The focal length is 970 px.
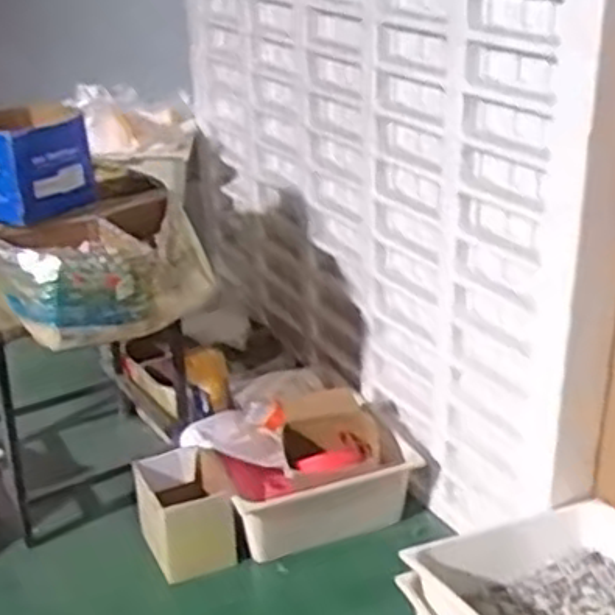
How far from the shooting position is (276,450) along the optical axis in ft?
5.043

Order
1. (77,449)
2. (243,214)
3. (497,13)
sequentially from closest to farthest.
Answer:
(497,13) → (77,449) → (243,214)

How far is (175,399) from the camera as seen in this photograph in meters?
1.636

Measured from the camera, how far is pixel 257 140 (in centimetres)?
174.3

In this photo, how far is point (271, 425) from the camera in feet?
5.016

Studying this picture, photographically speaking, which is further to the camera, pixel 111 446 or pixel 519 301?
pixel 111 446

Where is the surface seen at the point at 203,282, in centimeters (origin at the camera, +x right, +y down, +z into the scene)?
(-13.6, -3.2, 127.0)

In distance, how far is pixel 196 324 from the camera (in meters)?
1.765

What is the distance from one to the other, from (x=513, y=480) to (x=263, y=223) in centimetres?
78.1

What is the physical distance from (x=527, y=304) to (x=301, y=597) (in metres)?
0.511

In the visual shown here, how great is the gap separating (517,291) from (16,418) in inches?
34.85

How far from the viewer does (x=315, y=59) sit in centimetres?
159.6

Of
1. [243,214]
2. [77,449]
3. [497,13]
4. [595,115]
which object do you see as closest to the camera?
[595,115]

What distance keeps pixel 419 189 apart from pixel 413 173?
0.079 feet

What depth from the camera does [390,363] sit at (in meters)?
1.447

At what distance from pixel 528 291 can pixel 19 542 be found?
823mm

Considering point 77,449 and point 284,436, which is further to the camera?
point 77,449

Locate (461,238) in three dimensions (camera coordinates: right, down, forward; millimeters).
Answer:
(197, -87, 1242)

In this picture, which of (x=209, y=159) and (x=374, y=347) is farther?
(x=209, y=159)

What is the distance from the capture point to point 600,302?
3.793 feet

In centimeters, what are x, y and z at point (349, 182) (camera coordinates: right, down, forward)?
(6.4, -18.8, 148.0)

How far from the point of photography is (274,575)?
53.47 inches

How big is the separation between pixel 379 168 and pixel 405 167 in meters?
0.066
